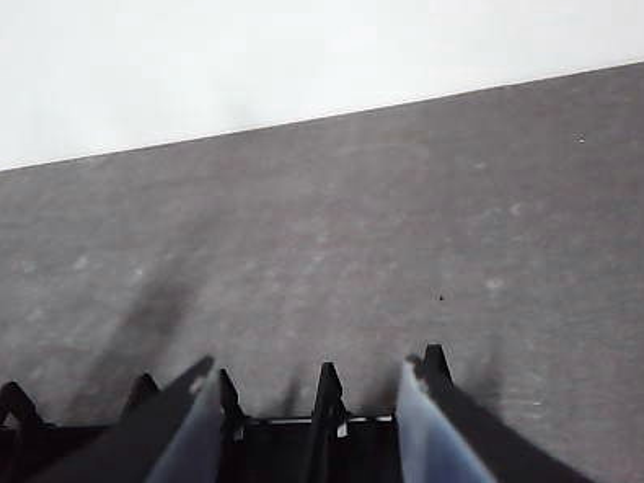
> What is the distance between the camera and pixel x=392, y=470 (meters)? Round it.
Depth: 0.45 m.
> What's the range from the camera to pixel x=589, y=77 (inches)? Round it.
28 in or so.
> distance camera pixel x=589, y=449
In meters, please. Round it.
Depth: 0.43 m.
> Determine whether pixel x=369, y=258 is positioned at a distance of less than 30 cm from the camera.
No.
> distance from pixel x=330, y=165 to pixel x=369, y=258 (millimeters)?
Around 153 mm.
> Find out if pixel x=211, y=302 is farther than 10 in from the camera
Yes.
